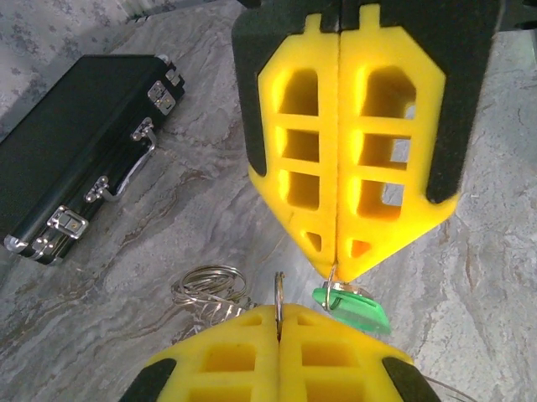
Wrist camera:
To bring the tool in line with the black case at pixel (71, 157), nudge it left.
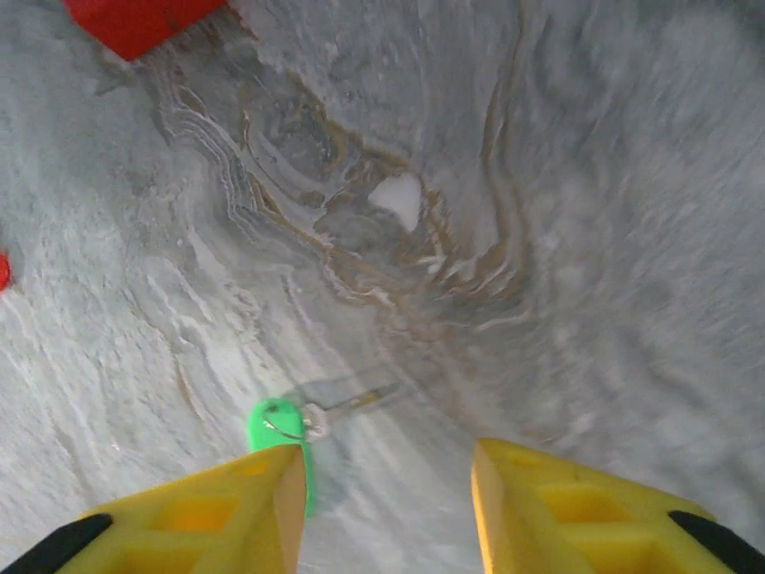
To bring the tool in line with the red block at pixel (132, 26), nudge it left.
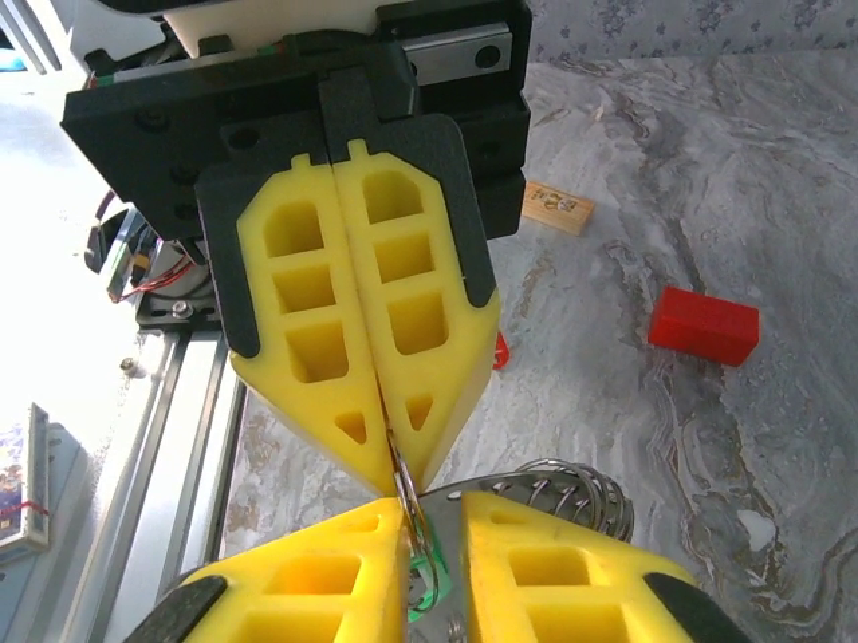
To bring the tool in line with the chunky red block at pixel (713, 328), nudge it right.
